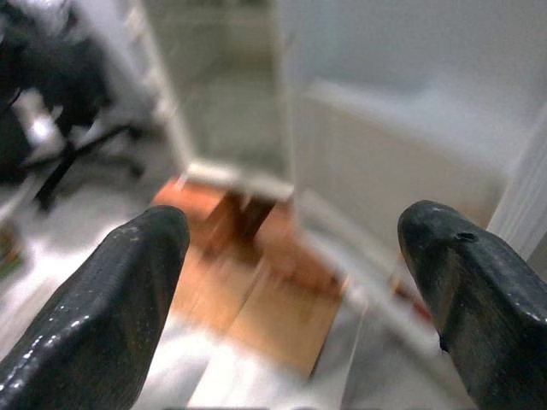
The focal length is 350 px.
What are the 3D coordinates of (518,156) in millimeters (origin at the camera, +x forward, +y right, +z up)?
(311, 220, 43)

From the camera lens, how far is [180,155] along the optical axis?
964 millimetres

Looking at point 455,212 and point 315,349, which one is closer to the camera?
point 455,212

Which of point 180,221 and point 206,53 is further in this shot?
point 206,53

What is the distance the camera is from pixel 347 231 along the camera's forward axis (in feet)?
1.965

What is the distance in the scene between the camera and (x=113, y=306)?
5.9 centimetres

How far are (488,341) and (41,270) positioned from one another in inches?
51.00

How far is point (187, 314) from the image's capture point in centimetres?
92.3

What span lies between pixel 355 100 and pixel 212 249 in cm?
70.8

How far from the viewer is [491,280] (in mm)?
64

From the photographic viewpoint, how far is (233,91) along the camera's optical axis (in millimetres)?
858

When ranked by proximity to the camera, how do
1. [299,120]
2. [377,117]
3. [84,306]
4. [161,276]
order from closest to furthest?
1. [84,306]
2. [161,276]
3. [377,117]
4. [299,120]

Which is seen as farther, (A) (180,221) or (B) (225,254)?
(B) (225,254)

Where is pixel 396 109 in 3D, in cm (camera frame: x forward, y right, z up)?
(40.6, 14.3, 11.1)

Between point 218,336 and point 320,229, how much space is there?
41.6cm

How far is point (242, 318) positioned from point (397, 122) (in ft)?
2.205

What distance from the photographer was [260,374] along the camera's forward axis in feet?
2.636

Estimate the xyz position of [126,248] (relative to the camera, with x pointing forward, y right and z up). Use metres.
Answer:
(0.069, -0.029, -0.009)

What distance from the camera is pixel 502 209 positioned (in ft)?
1.080

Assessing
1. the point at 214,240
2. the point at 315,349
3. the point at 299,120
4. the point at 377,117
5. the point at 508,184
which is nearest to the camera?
the point at 508,184

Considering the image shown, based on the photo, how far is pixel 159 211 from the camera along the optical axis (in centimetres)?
9.1

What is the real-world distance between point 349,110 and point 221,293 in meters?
0.663

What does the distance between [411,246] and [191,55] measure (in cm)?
93.3
